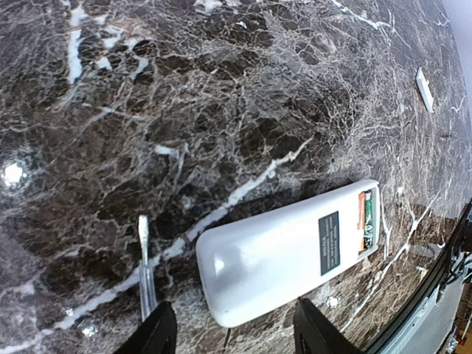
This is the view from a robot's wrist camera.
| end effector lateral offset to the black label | 5.3 cm to the right |
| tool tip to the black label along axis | 4.9 cm |
